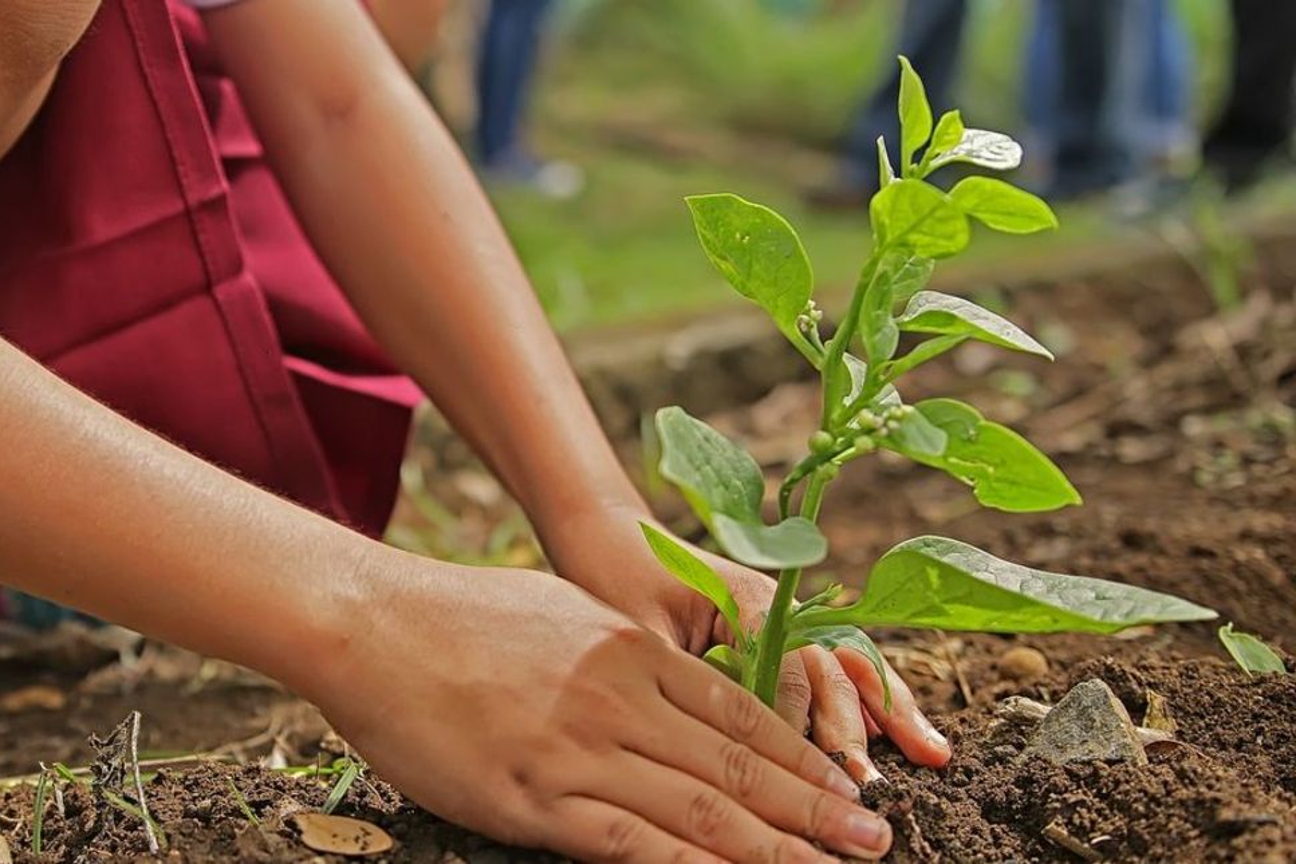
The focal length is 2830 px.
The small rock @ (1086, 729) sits 32 in from the camera.
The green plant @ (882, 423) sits 29 in from the camera.
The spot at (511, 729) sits 29 in from the camera.
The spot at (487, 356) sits 37 in from the camera.
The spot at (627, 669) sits 30 in from the camera.
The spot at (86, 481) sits 30 in from the camera.
